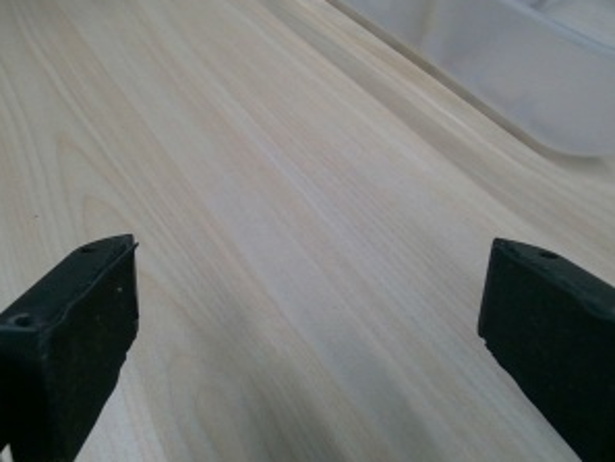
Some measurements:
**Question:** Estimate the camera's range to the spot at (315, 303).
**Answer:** The spot at (315, 303) has a depth from the camera of 15.1cm.

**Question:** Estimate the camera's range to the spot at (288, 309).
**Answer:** The spot at (288, 309) has a depth from the camera of 14.9cm.

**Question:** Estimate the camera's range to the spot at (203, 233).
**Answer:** The spot at (203, 233) has a depth from the camera of 16.7cm.

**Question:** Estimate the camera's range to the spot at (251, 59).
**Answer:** The spot at (251, 59) has a depth from the camera of 22.5cm.

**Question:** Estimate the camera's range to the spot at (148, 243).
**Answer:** The spot at (148, 243) has a depth from the camera of 16.5cm.

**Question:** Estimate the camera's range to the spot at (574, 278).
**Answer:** The spot at (574, 278) has a depth from the camera of 8.0cm.

